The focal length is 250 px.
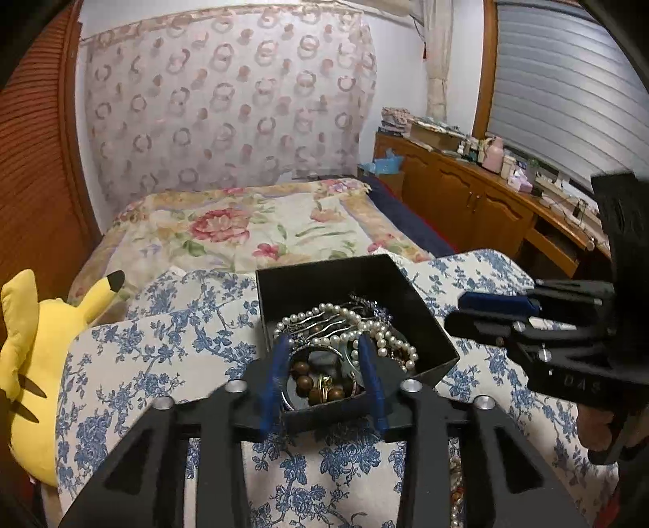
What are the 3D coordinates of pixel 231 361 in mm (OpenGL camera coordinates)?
(-83, -76, -202)

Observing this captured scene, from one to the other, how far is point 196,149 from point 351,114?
125.3 centimetres

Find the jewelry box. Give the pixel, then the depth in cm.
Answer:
[405,293], 21.6 cm

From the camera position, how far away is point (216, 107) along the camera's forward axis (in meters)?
1.370

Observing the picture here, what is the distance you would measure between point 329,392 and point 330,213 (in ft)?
3.092

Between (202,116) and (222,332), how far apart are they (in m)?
1.837

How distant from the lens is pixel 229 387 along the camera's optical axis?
0.074 m

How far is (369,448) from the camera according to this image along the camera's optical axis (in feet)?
0.500

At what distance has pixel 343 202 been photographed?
1149 millimetres

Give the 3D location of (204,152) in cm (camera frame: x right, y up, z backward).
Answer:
(-89.7, 92.6, -154.9)

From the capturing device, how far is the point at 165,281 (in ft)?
1.810

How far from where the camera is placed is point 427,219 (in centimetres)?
164.2

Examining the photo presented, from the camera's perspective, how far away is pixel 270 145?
171.8 cm

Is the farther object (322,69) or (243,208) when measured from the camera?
(322,69)

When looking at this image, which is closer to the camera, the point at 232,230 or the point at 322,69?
the point at 232,230

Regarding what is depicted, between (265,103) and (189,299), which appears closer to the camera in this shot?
(189,299)

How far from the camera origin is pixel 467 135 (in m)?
1.490

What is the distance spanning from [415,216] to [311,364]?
104.7 centimetres
